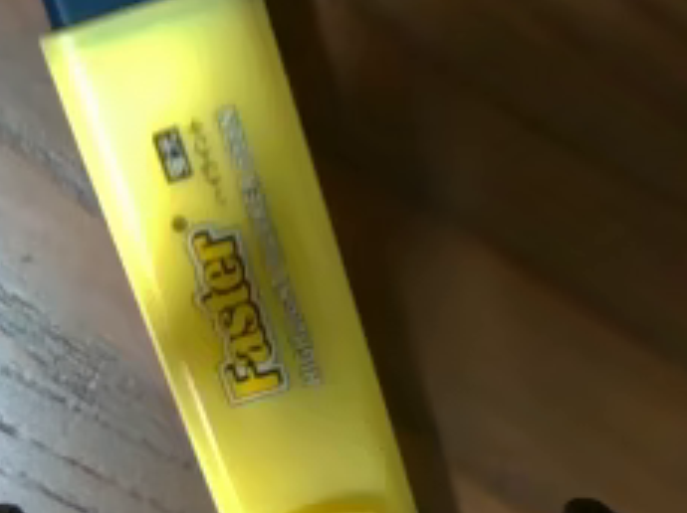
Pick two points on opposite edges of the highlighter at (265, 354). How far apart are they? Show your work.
Physical size ≈ 2.4 cm
Edge pixels: (167, 384), (359, 327)
Size in the image = sqrt((359 - 167)^2 + (384 - 327)^2) = 200 px
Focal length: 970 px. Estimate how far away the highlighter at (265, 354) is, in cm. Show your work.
Depth = focal length * physical size / size in the image = 970 * 2.4 / 200 = 11.6 cm
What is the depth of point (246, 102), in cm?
10.9
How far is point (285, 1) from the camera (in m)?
0.119
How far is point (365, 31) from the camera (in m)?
0.121
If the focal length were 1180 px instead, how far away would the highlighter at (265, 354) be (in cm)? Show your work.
Depth = focal length * physical size / size in the image = 1180 * 2.4 / 200 = 14.2 cm
